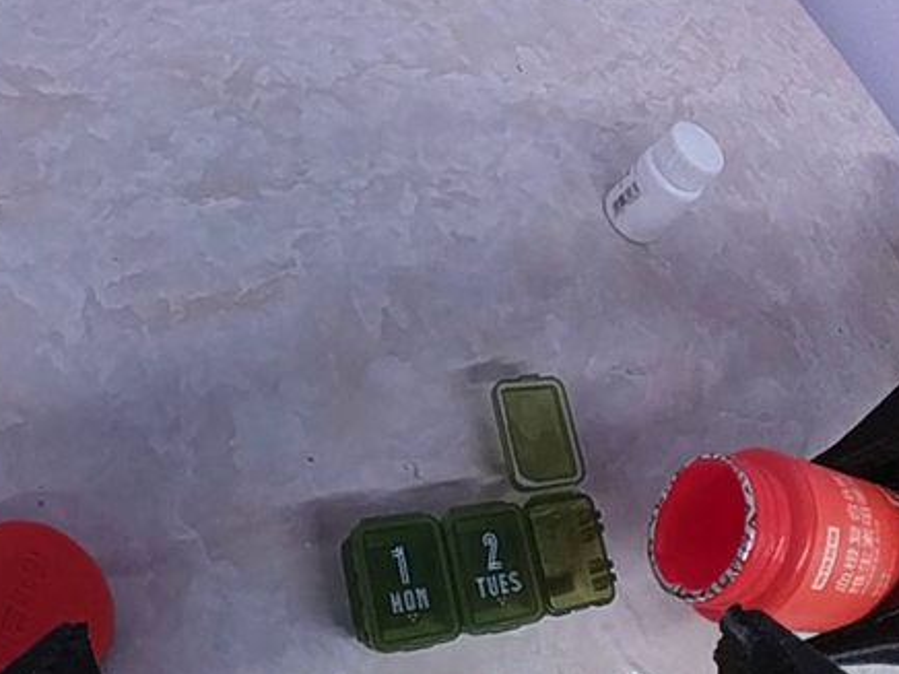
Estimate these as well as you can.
- With two side-by-side cameras at this spot, which would have the smaller pixel offset between views: the tiny white bottle at 671,176 or the red bottle at 803,543?
- The tiny white bottle
- If the photo were a map with north at the top, would the red bottle at 803,543 be north of the tiny white bottle at 671,176?
- No
- A robot reported the red bottle at 803,543 as the more distant object compared with the tiny white bottle at 671,176. Was that report accurate?
- No
- Suppose the image is cut down the middle and the two halves trade places. Would the red bottle at 803,543 then sit in the left-hand half?
- Yes
